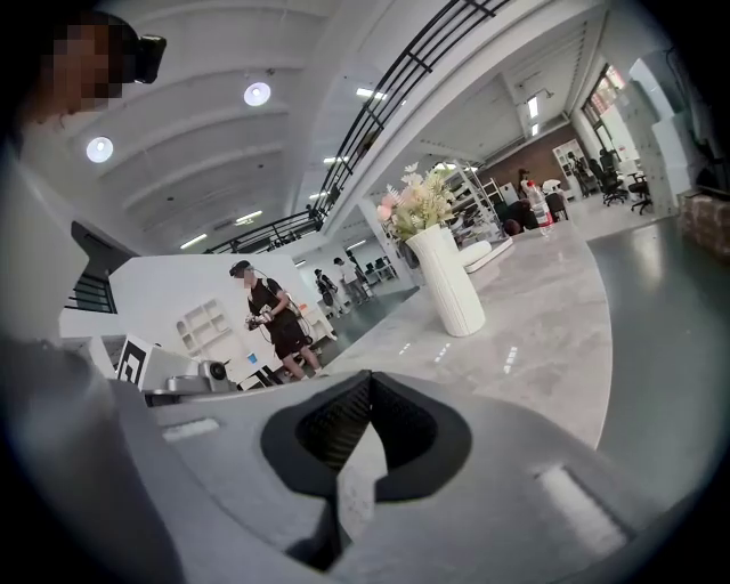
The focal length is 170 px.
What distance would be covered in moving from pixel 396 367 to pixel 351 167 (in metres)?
4.514

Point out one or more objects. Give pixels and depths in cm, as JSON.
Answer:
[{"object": "vase", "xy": [447, 283], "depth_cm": 32.5}]

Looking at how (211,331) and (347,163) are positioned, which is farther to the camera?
(347,163)

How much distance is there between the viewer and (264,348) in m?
3.047

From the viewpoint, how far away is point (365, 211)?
3793 millimetres

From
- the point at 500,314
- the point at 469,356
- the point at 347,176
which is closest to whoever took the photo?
the point at 469,356

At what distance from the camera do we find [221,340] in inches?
102.87

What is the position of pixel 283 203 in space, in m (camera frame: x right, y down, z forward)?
(-4.213, -4.140, 7.581)

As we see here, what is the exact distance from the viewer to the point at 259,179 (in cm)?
553.2

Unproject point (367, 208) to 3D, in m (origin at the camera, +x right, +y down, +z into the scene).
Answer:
(-0.017, -1.788, 3.711)

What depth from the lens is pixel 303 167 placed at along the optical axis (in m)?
5.210

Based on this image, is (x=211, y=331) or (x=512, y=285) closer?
(x=512, y=285)

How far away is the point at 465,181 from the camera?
2.048 m

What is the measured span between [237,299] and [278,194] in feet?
20.997

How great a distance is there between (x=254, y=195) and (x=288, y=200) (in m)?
1.566

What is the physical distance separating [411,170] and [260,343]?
12.394 ft

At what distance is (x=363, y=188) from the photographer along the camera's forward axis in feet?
11.527

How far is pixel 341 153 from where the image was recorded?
3581 millimetres
